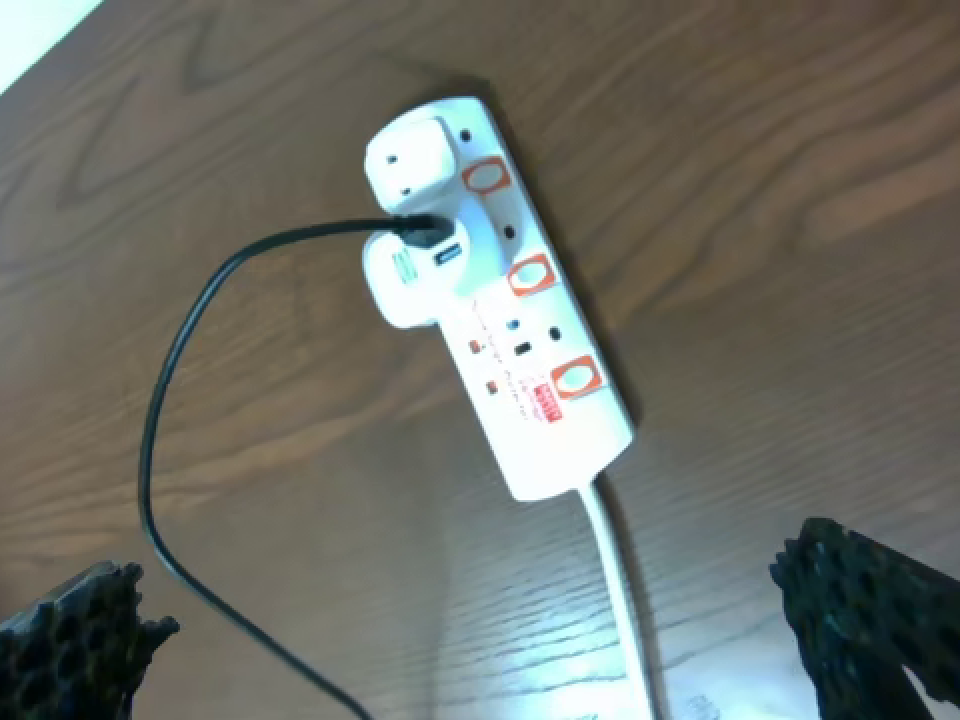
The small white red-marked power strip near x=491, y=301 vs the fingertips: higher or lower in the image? Higher
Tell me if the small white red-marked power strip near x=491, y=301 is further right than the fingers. Yes
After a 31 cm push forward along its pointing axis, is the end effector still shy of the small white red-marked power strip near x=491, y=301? No
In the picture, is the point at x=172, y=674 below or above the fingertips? Below
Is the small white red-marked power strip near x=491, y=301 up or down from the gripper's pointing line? Down
